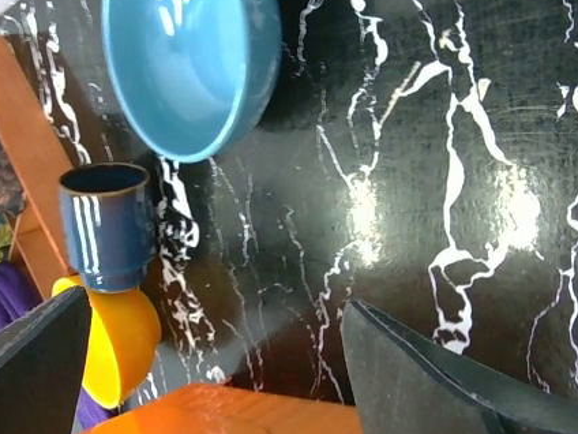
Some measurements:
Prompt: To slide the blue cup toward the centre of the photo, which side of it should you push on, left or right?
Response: Left.

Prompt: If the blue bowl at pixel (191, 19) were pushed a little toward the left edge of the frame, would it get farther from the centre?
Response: Yes.

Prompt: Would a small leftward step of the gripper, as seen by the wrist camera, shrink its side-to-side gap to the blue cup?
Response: Yes.

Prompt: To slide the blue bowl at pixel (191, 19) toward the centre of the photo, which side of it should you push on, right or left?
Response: Left.

